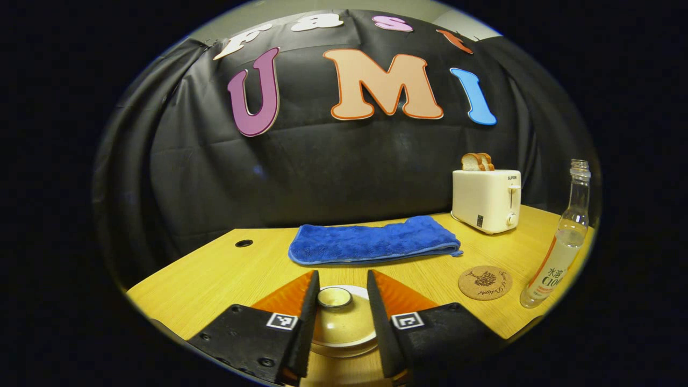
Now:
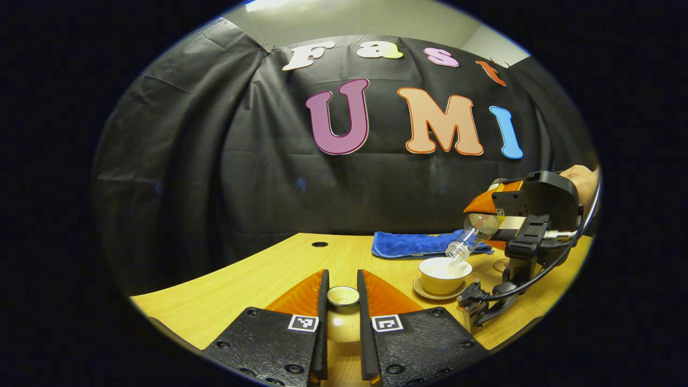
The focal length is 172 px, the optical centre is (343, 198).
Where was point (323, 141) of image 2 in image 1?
[241, 123]
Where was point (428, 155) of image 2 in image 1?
[364, 122]
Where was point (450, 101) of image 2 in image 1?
[394, 60]
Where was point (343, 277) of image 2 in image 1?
[236, 292]
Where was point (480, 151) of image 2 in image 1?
[439, 115]
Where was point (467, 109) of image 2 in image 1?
[419, 68]
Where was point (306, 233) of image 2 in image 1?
[241, 229]
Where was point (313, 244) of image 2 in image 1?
[237, 243]
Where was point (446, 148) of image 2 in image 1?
[389, 111]
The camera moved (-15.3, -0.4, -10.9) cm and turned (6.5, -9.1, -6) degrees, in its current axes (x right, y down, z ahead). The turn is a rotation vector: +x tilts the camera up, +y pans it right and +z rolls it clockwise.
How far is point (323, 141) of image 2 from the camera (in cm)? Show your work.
Same point in image 1: (241, 123)
Lens distortion: too large to triangulate
Depth ~ 61.7 cm
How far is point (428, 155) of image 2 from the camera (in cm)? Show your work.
Same point in image 1: (364, 122)
Lens distortion: too large to triangulate
Depth ~ 55.0 cm
